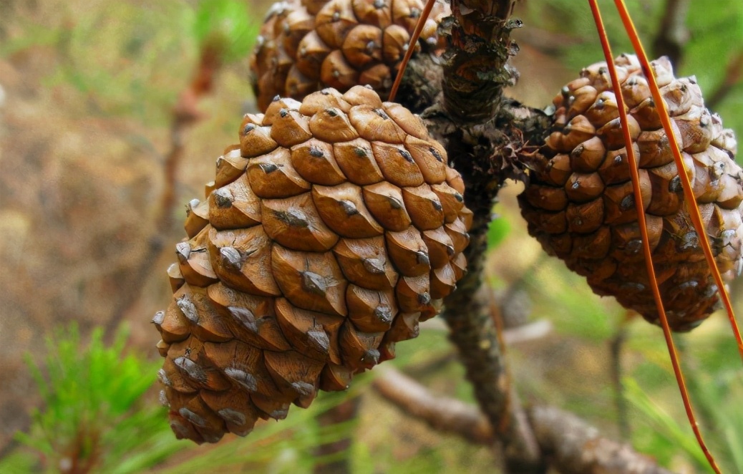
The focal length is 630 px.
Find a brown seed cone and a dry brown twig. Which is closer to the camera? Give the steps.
Brown seed cone: pixel (308, 258), depth ≈ 13.0 cm
Dry brown twig: pixel (170, 174), depth ≈ 33.8 cm
Depths: 13.0 < 33.8
Answer: brown seed cone
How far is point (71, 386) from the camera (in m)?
0.187
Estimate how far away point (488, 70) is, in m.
0.137
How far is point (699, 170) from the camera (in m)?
0.140
